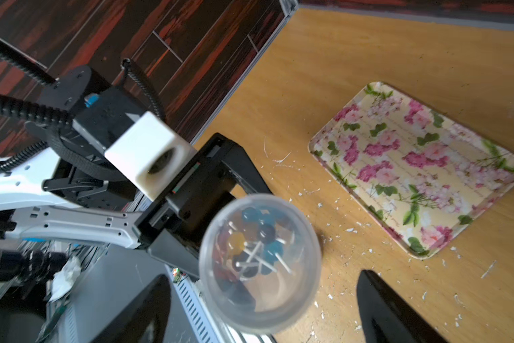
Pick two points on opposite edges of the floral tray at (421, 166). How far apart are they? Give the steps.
True size ≈ 21.6 cm
Opposite edges: (365, 208), (455, 121)
Apparent size = √((455 − 365)² + (208 − 121)²) = 125 px
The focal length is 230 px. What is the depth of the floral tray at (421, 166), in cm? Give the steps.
Depth = focal length × true size / apparent size = 230 × 21.6 / 125 = 39.7 cm
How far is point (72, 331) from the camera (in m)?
0.667
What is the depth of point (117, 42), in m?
0.574
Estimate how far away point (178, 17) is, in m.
0.636
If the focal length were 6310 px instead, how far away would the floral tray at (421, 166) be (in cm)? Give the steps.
Depth = focal length × true size / apparent size = 6310 × 21.6 / 125 = 1090.4 cm
